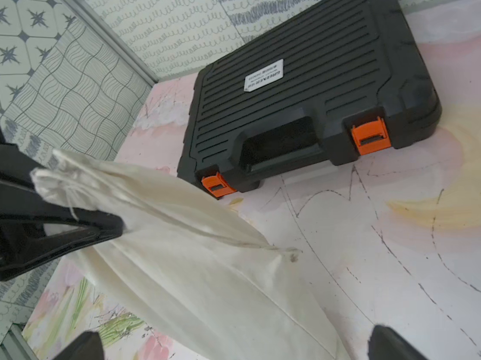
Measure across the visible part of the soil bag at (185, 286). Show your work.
Physical size ~ 10.4 cm
Opposite edges: (158, 331), (233, 210)
Size in pixels = sqrt((233 - 158)**2 + (331 - 210)**2) = 142 px
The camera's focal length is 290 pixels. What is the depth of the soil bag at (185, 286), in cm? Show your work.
Distance from the camera = focal length * physical size / size in pixels = 290 * 10.4 / 142 = 21.2 cm
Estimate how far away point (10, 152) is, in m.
0.174
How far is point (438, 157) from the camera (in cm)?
33.6
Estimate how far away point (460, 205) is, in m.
0.301
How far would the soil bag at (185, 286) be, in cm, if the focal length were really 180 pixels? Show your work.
Distance from the camera = focal length * physical size / size in pixels = 180 * 10.4 / 142 = 13.2 cm
